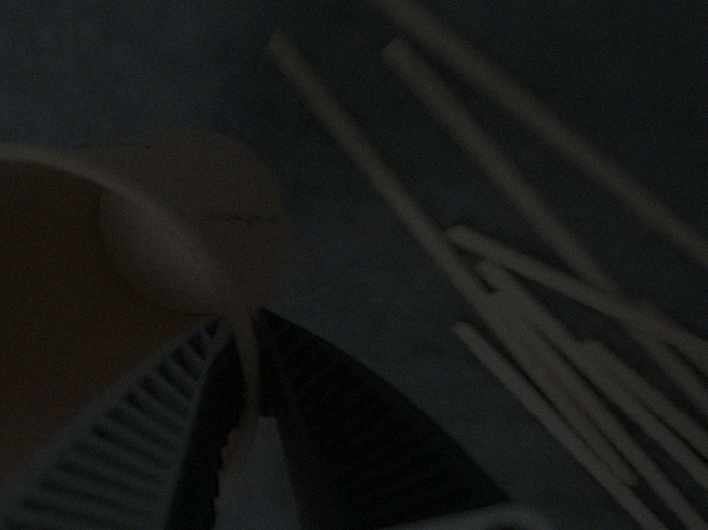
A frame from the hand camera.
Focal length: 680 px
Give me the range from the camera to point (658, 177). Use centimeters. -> The camera is separated from point (658, 177) by 22.5 cm.
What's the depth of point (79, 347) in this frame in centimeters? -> Measured from the camera, point (79, 347) is 18.4 cm away.
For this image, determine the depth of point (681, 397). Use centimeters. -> The camera is separated from point (681, 397) by 23.3 cm.
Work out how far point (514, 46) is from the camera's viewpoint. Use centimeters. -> Seen from the camera, point (514, 46) lies at a depth of 21.9 cm.
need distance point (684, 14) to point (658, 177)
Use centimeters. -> distance from point (684, 14) to point (658, 177) is roughly 5.0 cm
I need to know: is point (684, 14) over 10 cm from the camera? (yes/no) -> yes
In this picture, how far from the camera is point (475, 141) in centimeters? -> From the viewpoint of this photo, point (475, 141) is 22.3 cm away.
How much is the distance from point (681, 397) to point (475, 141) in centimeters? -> Point (681, 397) and point (475, 141) sit about 10.8 cm from each other.
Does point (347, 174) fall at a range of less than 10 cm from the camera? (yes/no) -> no
